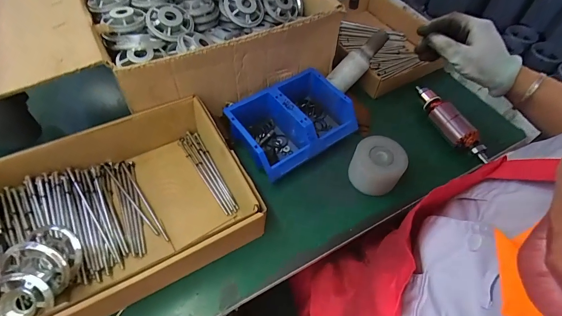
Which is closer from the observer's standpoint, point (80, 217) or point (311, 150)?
point (80, 217)

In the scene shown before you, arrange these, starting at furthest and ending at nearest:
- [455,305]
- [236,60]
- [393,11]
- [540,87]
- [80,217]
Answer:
[393,11] → [236,60] → [80,217] → [540,87] → [455,305]

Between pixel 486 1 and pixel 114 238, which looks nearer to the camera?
pixel 114 238

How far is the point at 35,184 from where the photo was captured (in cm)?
48.0

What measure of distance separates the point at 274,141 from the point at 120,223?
0.301 metres

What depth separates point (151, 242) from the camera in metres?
0.469

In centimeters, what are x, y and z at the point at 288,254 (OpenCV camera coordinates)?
(1.2, 15.5, 50.0)

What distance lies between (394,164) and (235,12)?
0.414 metres

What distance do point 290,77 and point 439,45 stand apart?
278 mm

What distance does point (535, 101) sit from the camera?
1.379 ft

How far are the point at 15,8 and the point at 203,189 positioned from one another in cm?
46.2

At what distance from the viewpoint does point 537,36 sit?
0.824 metres

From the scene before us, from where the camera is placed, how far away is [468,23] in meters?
0.410

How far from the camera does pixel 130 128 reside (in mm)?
535

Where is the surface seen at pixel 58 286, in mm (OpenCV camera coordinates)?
(-291, 168, 404)

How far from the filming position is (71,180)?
1.631 ft

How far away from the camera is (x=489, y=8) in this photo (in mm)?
839

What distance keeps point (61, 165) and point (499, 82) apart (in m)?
0.670

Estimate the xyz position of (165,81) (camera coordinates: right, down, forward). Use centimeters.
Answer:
(-19.0, -12.6, 51.0)

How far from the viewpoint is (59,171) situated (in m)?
0.499

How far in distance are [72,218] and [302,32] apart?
0.490 metres

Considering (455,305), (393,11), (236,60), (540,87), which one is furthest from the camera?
(393,11)

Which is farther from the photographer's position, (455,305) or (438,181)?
(438,181)
